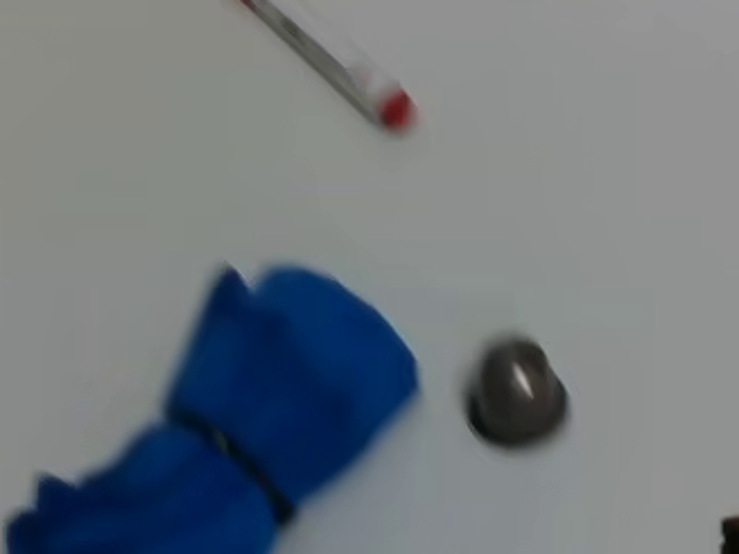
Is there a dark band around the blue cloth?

Yes, a dark band is wrapped around the middle of the blue cloth.

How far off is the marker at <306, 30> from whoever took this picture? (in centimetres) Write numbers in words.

sixty-one centimetres

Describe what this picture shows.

A blurry view of a pale surface with a bundled blue cloth, a shiny dark rounded object, and a slim whitish marker-like item with a red end.

